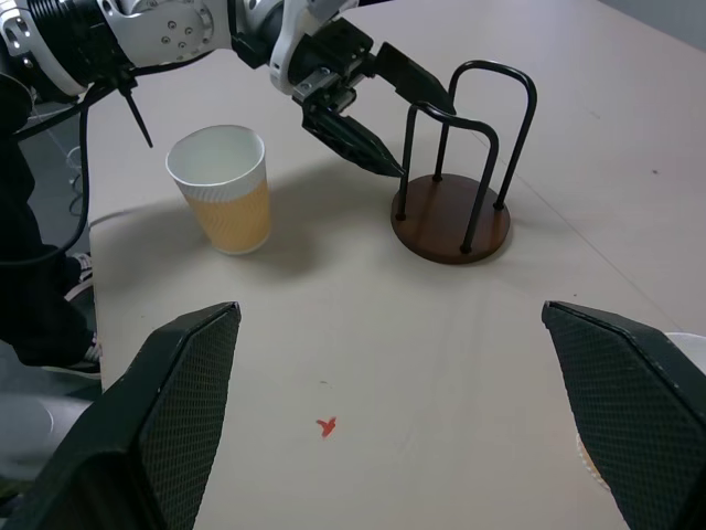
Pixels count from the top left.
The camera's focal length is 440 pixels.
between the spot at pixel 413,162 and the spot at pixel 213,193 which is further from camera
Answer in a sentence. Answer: Comparing the spot at pixel 413,162 with the spot at pixel 213,193, the object at greater depth is the spot at pixel 413,162.
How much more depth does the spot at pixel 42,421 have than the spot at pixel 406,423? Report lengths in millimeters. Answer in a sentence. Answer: The additional distance from the camera to the spot at pixel 42,421, beyond the spot at pixel 406,423, is 125 mm.
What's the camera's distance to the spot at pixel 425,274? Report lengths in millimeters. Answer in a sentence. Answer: The picture puts the spot at pixel 425,274 at a depth of 357 mm.
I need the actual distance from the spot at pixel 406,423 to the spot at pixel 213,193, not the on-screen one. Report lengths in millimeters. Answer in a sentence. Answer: The spot at pixel 213,193 lies at a distance from the spot at pixel 406,423 of about 206 mm.
